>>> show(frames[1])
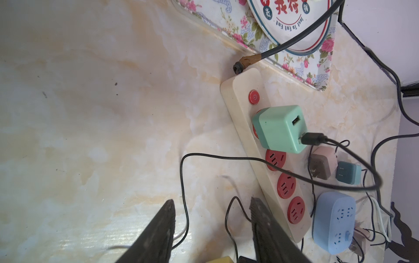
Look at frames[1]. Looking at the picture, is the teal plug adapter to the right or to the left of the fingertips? right
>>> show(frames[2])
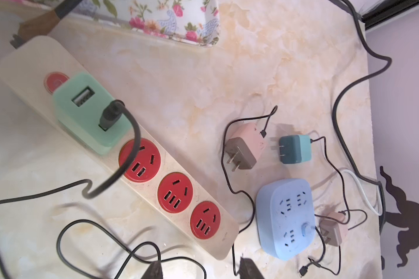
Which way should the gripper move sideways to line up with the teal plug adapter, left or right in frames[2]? left
